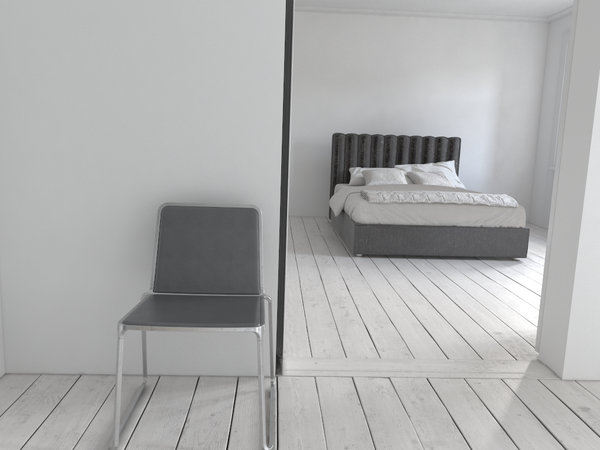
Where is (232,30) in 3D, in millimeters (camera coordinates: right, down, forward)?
(-273, -785, 2113)

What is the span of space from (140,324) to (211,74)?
3.46 feet

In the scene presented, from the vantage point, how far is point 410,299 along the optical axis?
11.8ft

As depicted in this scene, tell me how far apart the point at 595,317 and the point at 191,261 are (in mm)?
1840

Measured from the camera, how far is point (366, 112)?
7.11m

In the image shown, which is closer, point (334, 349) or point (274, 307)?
point (274, 307)

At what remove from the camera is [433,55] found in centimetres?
703

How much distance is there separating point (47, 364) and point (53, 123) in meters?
1.05

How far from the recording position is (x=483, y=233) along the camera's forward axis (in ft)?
15.9

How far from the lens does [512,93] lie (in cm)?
716

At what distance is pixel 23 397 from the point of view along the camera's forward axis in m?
2.10

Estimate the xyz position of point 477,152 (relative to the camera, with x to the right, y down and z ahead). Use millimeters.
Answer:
(2488, -987, 7269)

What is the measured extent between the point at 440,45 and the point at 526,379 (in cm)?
562

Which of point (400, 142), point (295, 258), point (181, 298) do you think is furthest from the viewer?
point (400, 142)

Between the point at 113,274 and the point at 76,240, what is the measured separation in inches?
8.4

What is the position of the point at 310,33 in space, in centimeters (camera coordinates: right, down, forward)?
(14, -253, 691)

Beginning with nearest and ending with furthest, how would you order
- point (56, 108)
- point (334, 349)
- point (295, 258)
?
point (56, 108) < point (334, 349) < point (295, 258)

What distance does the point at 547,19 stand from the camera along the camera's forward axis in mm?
6949

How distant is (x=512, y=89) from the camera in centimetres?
715

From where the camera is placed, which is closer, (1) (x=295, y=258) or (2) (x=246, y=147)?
(2) (x=246, y=147)

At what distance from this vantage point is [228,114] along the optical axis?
2.17m

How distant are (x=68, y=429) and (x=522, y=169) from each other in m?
6.92

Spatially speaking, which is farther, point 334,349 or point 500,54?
point 500,54
